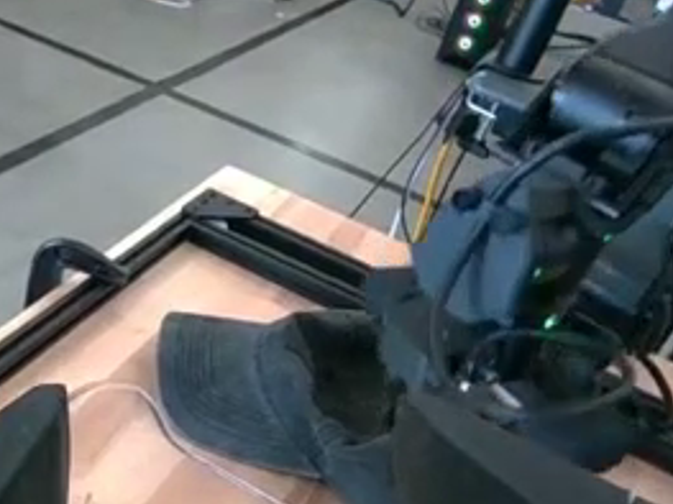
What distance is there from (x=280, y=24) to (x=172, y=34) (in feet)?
2.266

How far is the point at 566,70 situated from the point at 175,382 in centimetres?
33.7

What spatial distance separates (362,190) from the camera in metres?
2.894

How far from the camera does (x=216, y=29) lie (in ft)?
12.811

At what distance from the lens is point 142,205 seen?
2413mm

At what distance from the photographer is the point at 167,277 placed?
0.741 m

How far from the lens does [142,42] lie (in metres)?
3.495

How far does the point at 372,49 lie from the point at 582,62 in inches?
152.27

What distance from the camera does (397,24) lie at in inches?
187.87

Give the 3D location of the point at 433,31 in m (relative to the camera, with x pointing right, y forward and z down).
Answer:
(0.501, 4.788, -1.206)

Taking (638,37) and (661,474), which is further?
(661,474)

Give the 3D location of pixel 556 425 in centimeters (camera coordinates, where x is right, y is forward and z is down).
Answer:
(11.5, 47.4, 9.4)

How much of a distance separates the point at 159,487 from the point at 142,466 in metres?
0.021

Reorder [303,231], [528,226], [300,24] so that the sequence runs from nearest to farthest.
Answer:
[528,226] < [303,231] < [300,24]

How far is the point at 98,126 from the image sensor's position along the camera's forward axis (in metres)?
2.757

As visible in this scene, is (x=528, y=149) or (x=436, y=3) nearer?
(x=528, y=149)

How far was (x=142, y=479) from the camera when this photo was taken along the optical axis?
21.24 inches

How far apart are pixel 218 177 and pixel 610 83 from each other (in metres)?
0.507

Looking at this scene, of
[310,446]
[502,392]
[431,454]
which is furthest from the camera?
[310,446]

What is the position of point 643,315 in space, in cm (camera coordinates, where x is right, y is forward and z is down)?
(21.4, 64.7, 4.7)

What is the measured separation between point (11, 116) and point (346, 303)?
2.213 metres

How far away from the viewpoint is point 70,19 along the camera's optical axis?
11.473 feet

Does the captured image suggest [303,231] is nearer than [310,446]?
No
